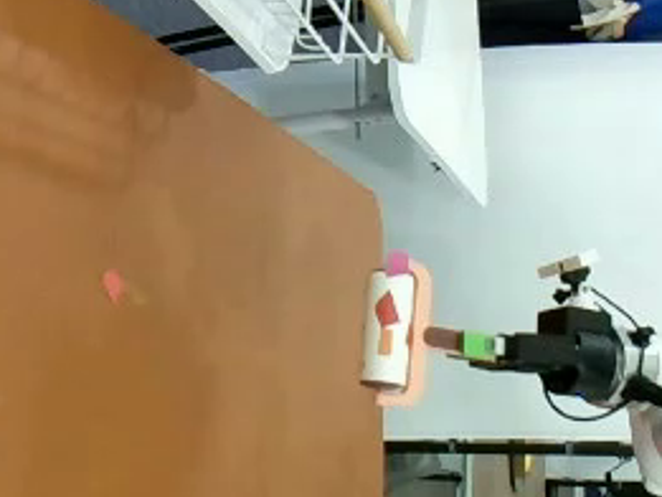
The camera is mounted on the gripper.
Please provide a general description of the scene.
A large brown tabletop fills the left side of the view, with a small reddish piece lying on it. At its edge is a white cylinder with coloured patches and a peach-coloured frame, beside a black robotic arm on the right. A white table and a white wire rack or basket are visible near the top.
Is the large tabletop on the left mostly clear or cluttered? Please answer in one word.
Clear
Depth reading at pixel (49, 437)? Use a full sentence.
Along the camera's viewing axis, pixel (49, 437) is 54.8 cm out.
What is the depth value of pixel (409, 320)? Use a full sentence.
The distance from the camera to pixel (409, 320) is 79.9 cm.
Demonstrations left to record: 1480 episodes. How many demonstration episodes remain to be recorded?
There are 1480 episodes left to record.
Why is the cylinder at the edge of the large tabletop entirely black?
The cylinder is not black; it is mostly white with coloured patches.
Check: pixel (341, 313) nearer than 70 cm to camera?
no
What's the distance from my viewpoint to the scrap at (112, 285)? Use a full sentence.
The z-distance from the camera to the scrap at (112, 285) is 63.0 cm.
